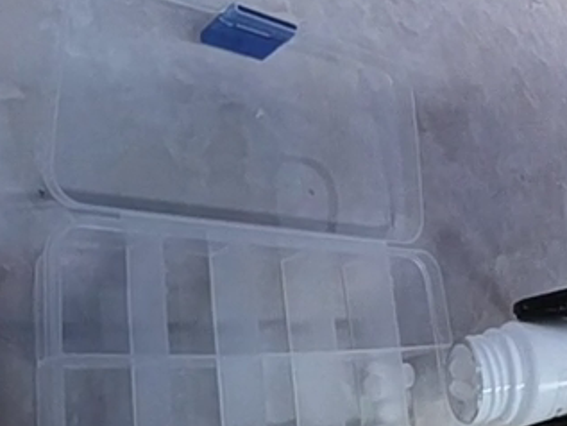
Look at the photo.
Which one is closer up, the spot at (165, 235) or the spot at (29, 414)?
the spot at (29, 414)
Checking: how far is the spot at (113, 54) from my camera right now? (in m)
0.181 m
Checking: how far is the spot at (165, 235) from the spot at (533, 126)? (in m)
0.240 m
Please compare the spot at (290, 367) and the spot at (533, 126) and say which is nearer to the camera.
the spot at (290, 367)
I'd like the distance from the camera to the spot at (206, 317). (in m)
0.170 m
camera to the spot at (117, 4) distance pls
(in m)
0.188 m
